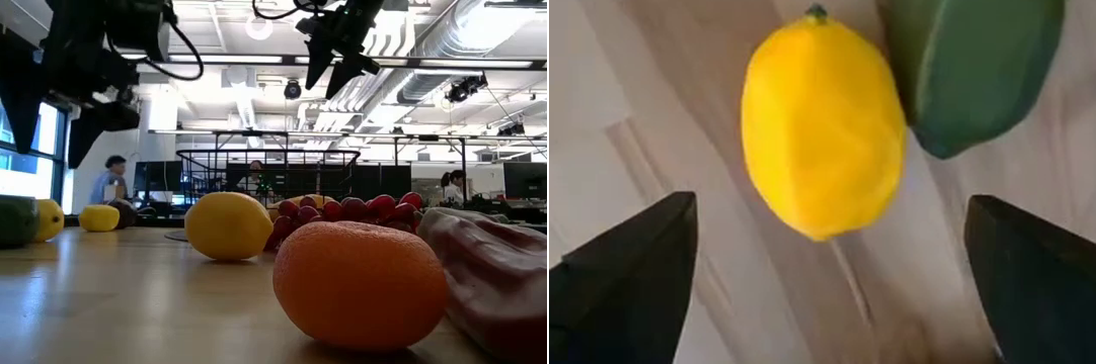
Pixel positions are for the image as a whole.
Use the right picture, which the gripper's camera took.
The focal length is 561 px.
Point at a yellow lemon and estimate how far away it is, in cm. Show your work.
Pixel: (824, 128)
Edges: (785, 24), (856, 228)
Size in pixels = sqrt((856 - 785)^2 + (228 - 24)^2) = 216 px
Physical size ≈ 6.3 cm
Distance = focal length * physical size / size in pixels = 561 * 6.3 / 216 = 16.4 cm
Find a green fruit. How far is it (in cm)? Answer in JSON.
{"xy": [974, 19], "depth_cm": 15.0}
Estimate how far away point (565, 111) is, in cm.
18.5
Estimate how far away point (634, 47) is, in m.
0.182
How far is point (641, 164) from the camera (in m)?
0.194
